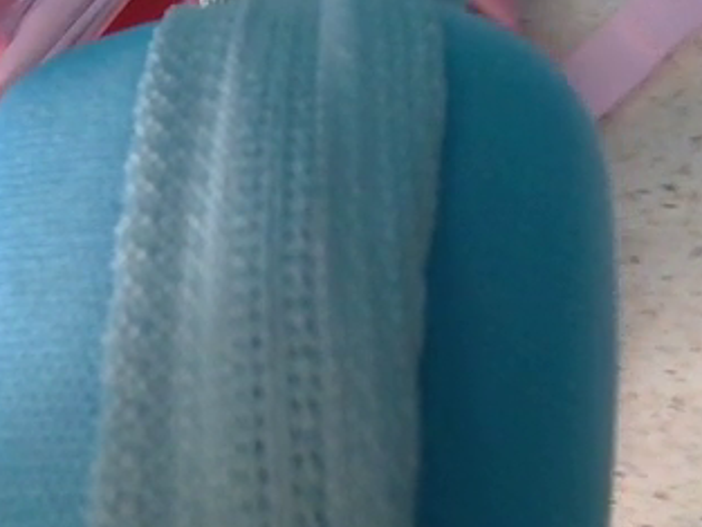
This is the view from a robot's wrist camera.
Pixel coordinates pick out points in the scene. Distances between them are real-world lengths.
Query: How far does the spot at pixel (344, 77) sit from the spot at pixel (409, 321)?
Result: 0.018m
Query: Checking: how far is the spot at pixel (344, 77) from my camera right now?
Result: 0.063m
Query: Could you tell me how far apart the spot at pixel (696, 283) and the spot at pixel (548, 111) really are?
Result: 0.236m
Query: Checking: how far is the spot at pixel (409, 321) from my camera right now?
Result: 0.058m
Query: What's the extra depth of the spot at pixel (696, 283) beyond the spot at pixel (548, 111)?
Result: 0.218m
